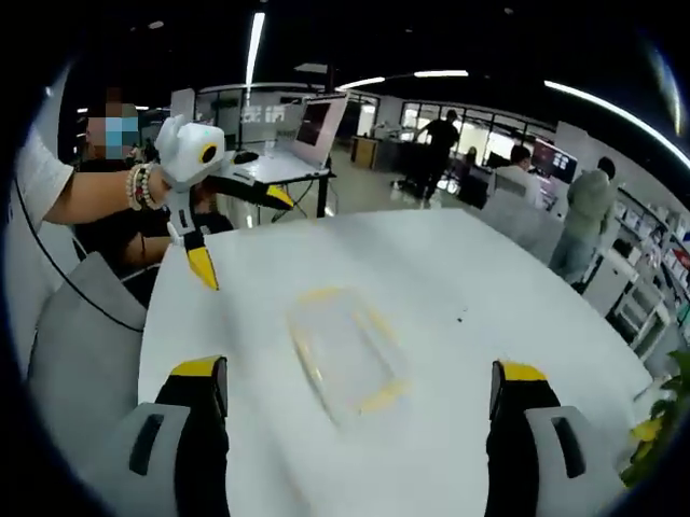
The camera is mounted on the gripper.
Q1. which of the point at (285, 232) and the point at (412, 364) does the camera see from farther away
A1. the point at (285, 232)

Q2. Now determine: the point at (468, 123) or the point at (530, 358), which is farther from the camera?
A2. the point at (468, 123)

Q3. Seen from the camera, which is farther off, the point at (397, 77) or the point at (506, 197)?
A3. the point at (397, 77)

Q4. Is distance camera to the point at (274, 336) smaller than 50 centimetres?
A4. yes

